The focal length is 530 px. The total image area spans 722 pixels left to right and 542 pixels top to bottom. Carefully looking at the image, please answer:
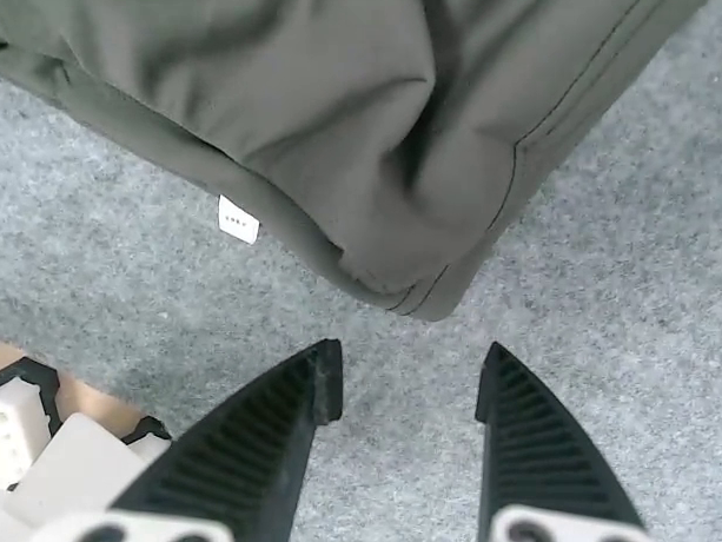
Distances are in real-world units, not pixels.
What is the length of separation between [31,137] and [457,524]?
0.237 m

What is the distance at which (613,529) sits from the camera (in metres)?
0.073

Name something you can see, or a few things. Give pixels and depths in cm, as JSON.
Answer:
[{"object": "small white tag", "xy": [237, 220], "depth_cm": 19.1}]

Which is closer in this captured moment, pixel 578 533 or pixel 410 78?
pixel 578 533

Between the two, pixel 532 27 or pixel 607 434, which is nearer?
pixel 532 27

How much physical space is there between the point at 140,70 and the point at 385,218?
0.091 meters

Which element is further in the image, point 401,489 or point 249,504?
point 401,489

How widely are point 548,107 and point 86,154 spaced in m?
0.155

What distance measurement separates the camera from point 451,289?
0.198 metres

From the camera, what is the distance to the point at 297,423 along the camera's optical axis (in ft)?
0.347

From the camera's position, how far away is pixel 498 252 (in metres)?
0.197

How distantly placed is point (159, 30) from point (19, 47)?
45mm

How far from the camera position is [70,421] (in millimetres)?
202

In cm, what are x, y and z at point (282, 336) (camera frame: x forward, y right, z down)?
(20.9, -3.1, 2.6)

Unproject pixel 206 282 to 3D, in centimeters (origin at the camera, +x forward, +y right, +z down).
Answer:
(20.0, -5.7, 0.4)

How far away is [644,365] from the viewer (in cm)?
21.8

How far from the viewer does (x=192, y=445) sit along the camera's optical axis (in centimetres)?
9.2

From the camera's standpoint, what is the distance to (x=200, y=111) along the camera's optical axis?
6.92 inches
